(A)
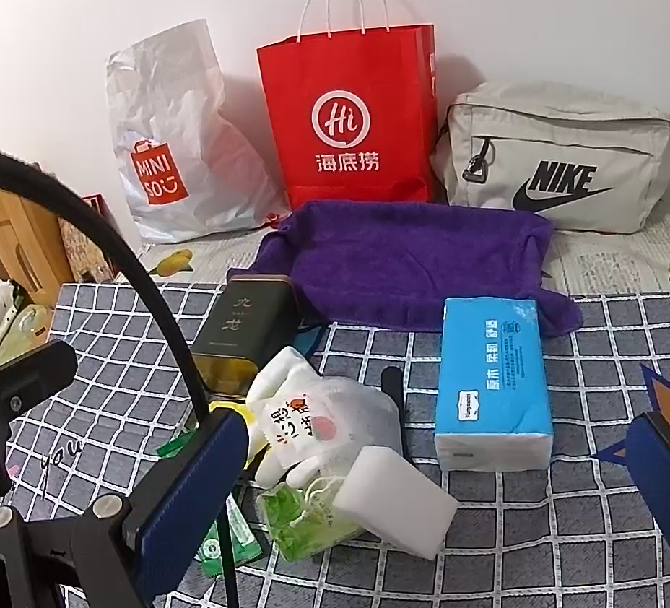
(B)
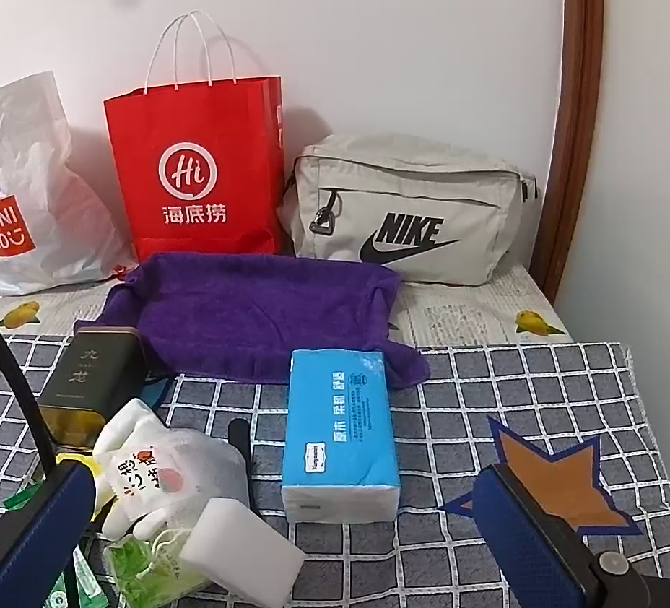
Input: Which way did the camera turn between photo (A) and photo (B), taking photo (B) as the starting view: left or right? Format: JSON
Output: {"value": "left"}
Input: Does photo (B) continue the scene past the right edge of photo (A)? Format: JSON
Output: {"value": "yes"}
